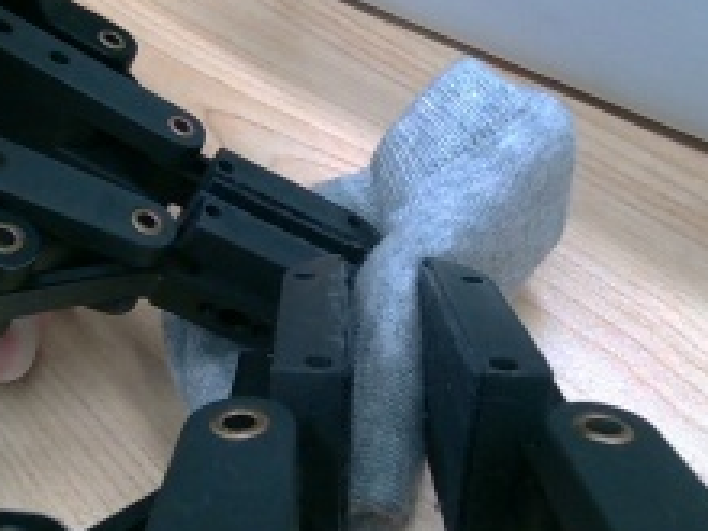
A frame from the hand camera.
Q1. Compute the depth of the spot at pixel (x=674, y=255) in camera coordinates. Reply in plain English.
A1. Approximately 16.3 centimeters.

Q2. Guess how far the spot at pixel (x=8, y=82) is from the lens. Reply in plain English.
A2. Depth: 11.9 centimeters.

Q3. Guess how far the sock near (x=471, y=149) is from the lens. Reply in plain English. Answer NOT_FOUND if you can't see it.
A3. I'd say 10.3 centimeters.

